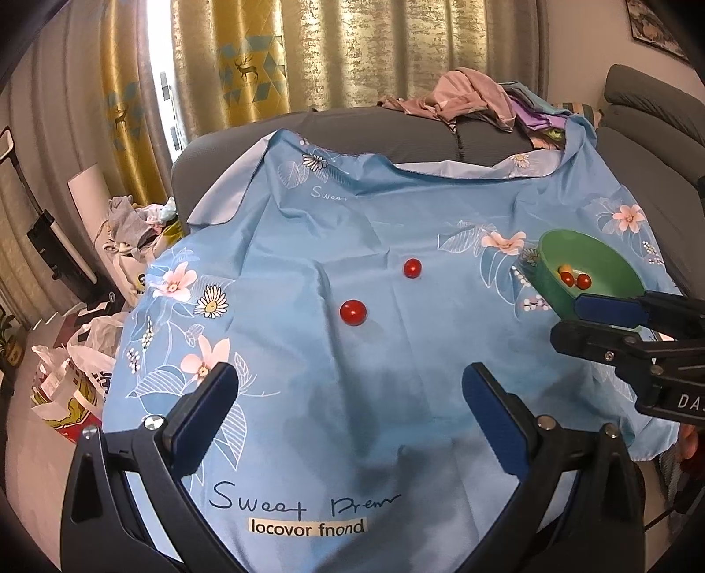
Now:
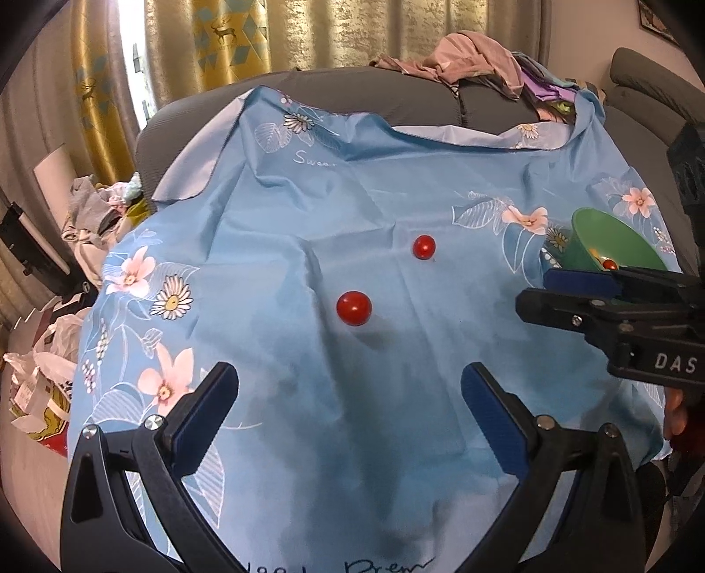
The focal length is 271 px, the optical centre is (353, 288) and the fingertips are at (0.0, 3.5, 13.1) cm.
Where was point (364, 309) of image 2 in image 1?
[360, 313]
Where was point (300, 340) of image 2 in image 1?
[311, 334]
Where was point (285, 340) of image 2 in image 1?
[300, 334]
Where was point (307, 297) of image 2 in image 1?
[318, 303]
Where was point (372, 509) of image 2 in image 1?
[357, 461]
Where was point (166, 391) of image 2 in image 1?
[205, 370]
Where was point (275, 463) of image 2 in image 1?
[287, 421]
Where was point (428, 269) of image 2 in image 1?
[414, 285]
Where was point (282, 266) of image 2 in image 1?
[300, 281]
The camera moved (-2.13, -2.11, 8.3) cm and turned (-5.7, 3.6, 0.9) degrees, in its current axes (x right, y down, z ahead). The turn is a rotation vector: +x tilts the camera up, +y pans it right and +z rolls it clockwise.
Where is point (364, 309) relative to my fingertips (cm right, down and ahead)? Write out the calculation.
Same point in image 1: (360, 313)
Lens distortion: small
With the camera's turn undone = (360, 313) rotated by (5.7, -3.6, -0.9) degrees = (343, 286)
Shift in y = 286 - 309 = -23 px
Pixels from centre = 286 - 288 = -2 px
Depth = (focal length * move down - pixels from centre * move ahead) / shift = (271 * (-2.11) - (-2) * 8.3) / (-23) = (-571.81 - (-16.6)) / (-23) = -555.21 / (-23) = 24.1 cm
Right of the camera = (x - centre x) * depth / focal length = (364 - 353) * 24.1 / 271 = 1.0 cm
Down from the camera = (y - centre y) * depth / focal length = (309 - 288) * 24.1 / 271 = 1.9 cm
Offset = (right, down, depth) - fingertips = (1.0, 1.9, 24.1) - (0.0, 3.5, 13.1) = (1.0, -1.6, 11.0) cm
Between the fingers? no
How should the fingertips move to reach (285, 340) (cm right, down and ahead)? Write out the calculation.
Same point in image 1: (300, 334)
Lens distortion: small
With the camera's turn undone = (300, 334) rotated by (5.7, -3.6, -0.9) degrees = (283, 308)
Shift in y = 308 - 340 = -32 px
Pixels from centre = 308 - 288 = 20 px
Depth = (focal length * move down - pixels from centre * move ahead) / shift = (271 * (-2.11) - 20 * 8.3) / (-32) = (-571.81 - 166) / (-32) = -737.81 / (-32) = 23.1 cm
Right of the camera ~ -6.0 cm
Down from the camera ~ 4.7 cm
Offset = (right, down, depth) - fingertips = (-6.0, 4.7, 23.1) - (0.0, 3.5, 13.1) = (-6.0, 1.2, 10.0) cm
Between the fingers? no
